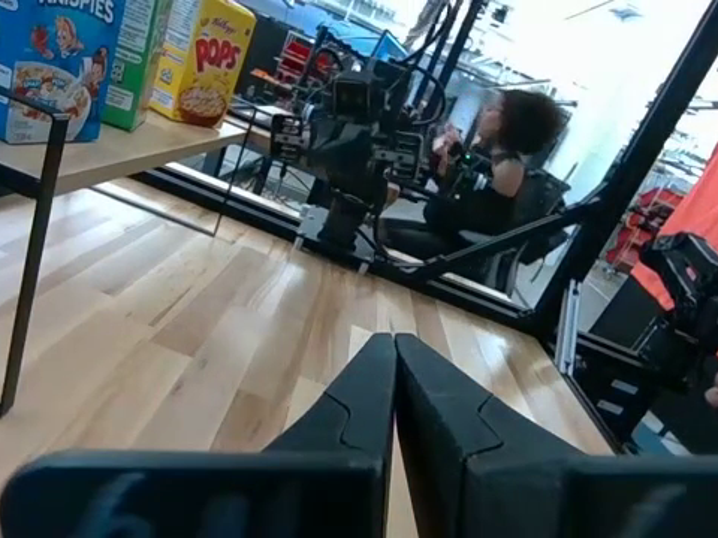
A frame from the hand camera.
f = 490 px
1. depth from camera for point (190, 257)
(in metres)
It's 0.581 metres away.
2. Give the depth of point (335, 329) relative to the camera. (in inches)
That's 21.9 inches.
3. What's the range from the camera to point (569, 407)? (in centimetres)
Around 60.8 centimetres.
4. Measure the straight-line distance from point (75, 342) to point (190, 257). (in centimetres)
My estimate is 22.8 centimetres.
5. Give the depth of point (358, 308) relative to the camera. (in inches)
Maybe 25.1 inches.
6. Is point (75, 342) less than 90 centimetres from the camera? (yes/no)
Yes
